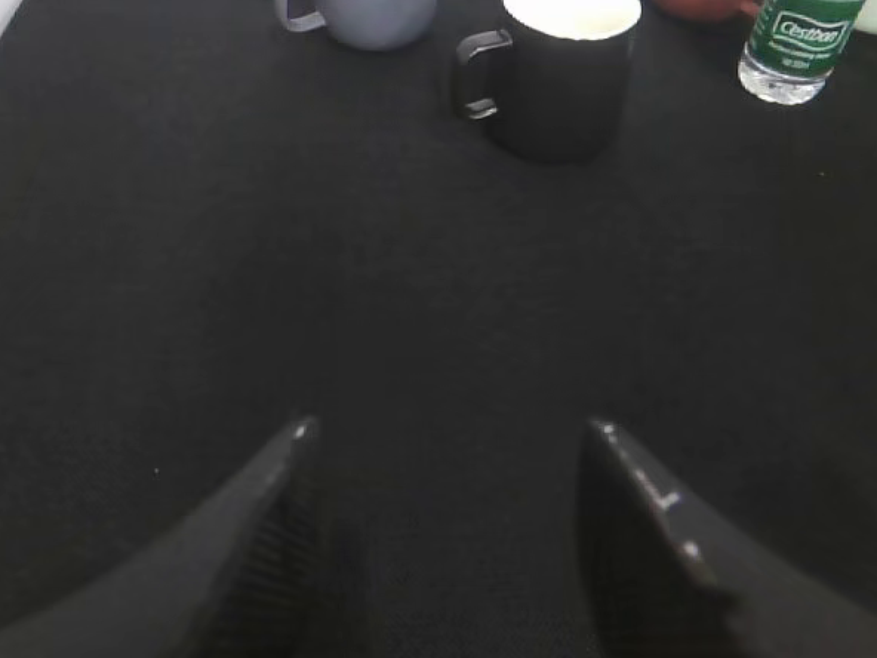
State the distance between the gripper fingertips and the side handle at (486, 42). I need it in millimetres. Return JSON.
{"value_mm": 366}

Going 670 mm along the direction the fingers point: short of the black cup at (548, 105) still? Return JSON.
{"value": false}

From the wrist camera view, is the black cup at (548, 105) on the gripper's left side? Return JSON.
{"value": false}

